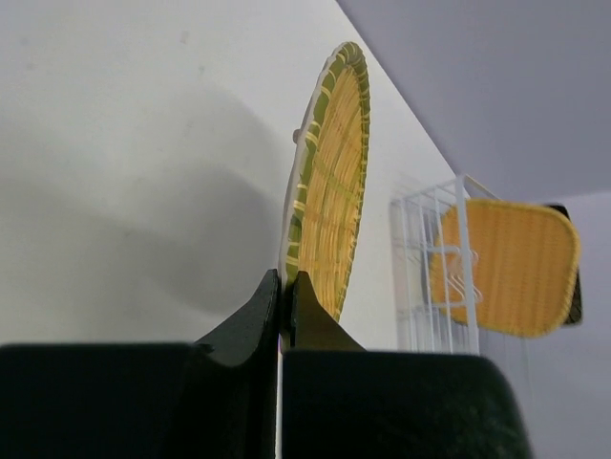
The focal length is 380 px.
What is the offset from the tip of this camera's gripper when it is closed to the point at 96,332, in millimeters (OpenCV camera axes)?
(-125, 45, 84)

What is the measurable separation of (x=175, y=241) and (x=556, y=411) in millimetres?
836

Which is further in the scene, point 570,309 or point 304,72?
point 570,309

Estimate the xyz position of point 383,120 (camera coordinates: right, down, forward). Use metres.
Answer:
(0.124, -0.174, 0.584)

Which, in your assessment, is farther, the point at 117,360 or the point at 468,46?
the point at 468,46

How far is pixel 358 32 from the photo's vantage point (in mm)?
563

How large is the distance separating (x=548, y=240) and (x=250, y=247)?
460 mm

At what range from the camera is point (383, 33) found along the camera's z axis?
56.3cm

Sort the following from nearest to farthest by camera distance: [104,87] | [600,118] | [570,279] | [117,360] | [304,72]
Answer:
1. [117,360]
2. [104,87]
3. [304,72]
4. [570,279]
5. [600,118]

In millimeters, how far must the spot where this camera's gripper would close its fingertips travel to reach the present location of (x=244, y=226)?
197

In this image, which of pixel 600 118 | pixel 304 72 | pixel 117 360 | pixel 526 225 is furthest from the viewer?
pixel 600 118

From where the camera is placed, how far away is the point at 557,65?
568mm

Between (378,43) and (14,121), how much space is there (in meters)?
0.516

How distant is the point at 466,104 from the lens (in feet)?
2.190

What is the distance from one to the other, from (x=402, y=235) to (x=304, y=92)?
277 mm

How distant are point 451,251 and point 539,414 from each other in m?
0.452

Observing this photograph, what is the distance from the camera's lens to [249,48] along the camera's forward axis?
369 millimetres

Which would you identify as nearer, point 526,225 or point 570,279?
point 570,279

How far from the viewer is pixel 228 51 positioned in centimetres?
34.7

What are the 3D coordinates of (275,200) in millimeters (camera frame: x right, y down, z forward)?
(-29, -31, 374)

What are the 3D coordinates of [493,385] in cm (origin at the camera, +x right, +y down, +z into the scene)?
(1.7, 1.4, 3.3)

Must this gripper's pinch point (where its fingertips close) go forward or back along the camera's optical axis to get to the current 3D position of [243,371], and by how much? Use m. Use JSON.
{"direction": "back", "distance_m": 0.098}

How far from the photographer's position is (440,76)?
619 mm

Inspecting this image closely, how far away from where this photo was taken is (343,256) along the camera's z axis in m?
0.241

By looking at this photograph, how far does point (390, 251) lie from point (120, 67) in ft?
1.364

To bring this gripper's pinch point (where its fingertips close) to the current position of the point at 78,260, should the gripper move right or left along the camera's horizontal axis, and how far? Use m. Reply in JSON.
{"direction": "left", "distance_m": 0.134}

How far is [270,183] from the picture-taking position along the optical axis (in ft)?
1.217
